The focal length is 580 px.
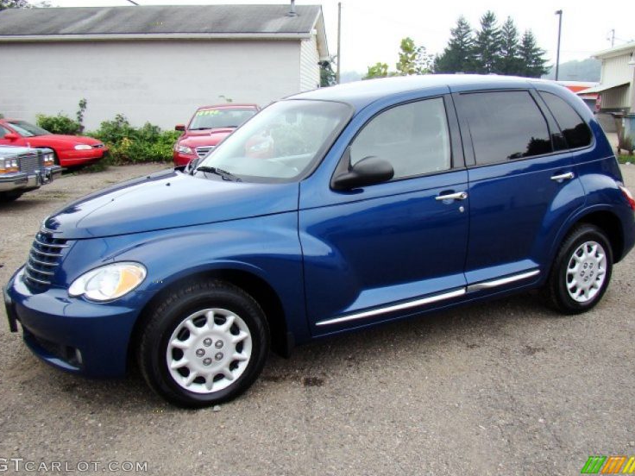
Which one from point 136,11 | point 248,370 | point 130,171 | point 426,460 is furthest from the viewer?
point 136,11

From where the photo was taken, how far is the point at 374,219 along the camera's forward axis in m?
3.51

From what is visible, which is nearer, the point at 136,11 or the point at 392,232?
the point at 392,232

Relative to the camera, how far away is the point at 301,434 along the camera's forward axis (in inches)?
119

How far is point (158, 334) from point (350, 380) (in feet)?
4.08

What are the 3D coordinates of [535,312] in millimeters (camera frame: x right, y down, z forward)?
(1761, 603, 4648)

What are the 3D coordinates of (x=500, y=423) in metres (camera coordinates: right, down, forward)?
(0.98, 0.99, 3.08)

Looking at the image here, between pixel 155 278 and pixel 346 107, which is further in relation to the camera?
pixel 346 107

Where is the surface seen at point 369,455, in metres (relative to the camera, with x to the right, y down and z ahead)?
(0.26, 1.06, 2.82)

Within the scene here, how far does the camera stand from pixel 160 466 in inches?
109

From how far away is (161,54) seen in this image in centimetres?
1837

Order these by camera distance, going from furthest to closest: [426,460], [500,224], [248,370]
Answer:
[500,224] > [248,370] > [426,460]

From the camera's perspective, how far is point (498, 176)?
395 cm

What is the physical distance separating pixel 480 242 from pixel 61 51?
60.5ft

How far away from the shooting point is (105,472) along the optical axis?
2736mm

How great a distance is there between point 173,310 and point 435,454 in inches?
59.5

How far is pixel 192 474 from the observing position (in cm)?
271

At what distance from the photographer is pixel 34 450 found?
290cm

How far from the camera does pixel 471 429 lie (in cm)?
303

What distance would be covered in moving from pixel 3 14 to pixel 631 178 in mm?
22099

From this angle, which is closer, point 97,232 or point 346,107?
point 97,232

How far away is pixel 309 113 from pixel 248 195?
974 millimetres

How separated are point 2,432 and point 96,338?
0.73 m
